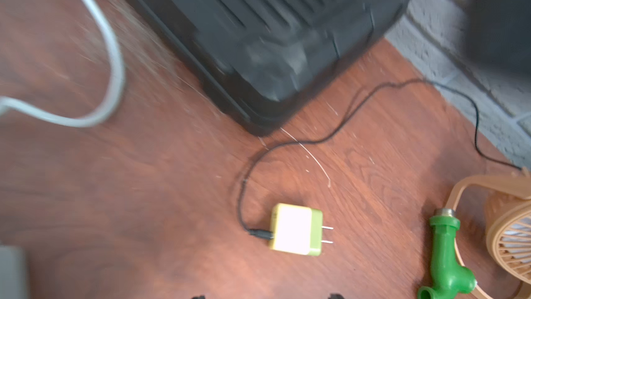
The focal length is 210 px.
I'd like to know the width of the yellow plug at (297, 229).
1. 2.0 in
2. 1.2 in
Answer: 1
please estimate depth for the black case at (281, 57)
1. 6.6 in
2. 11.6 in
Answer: 1
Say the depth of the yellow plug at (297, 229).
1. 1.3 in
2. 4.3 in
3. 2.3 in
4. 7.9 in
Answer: 4
